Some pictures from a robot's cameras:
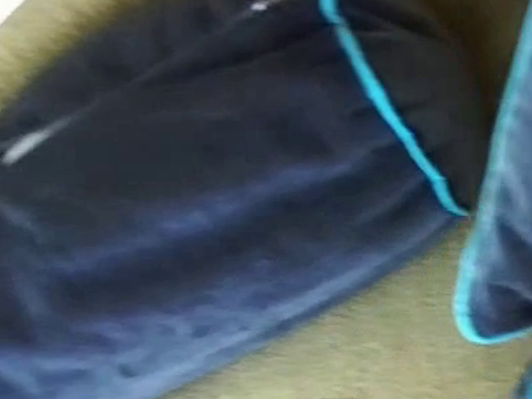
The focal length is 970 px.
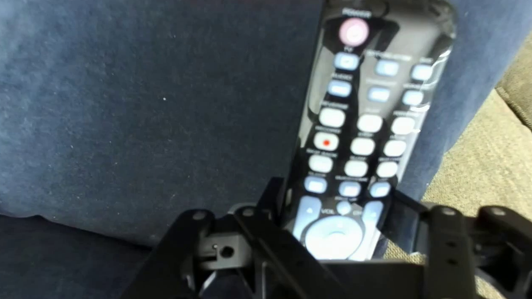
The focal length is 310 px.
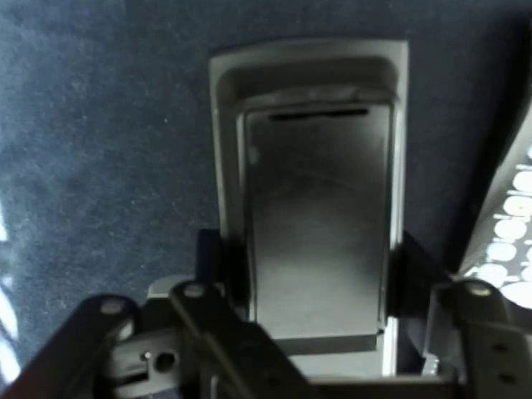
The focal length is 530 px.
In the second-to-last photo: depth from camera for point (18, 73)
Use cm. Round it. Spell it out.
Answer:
seventeen centimetres
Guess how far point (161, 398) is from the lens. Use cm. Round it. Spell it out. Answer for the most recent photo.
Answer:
twenty-four centimetres
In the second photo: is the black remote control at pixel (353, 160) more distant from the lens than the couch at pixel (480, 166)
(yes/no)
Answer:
no
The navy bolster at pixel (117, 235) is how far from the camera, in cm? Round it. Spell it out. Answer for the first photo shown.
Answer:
fifty centimetres
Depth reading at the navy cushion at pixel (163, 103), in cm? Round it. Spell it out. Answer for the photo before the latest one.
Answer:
eighteen centimetres
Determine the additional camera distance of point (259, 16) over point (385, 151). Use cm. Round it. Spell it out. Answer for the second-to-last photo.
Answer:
four centimetres
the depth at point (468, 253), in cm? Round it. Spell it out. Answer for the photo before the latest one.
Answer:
nine centimetres
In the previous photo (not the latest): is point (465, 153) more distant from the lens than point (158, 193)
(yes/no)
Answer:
yes
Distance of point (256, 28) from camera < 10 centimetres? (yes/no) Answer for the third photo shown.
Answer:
no
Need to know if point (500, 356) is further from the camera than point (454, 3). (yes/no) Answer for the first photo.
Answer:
no
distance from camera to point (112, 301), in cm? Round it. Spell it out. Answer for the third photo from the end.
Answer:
fifty-one centimetres
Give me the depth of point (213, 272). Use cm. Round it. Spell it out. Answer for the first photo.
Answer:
fifty centimetres
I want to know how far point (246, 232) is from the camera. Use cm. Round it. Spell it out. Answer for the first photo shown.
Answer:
forty-nine centimetres
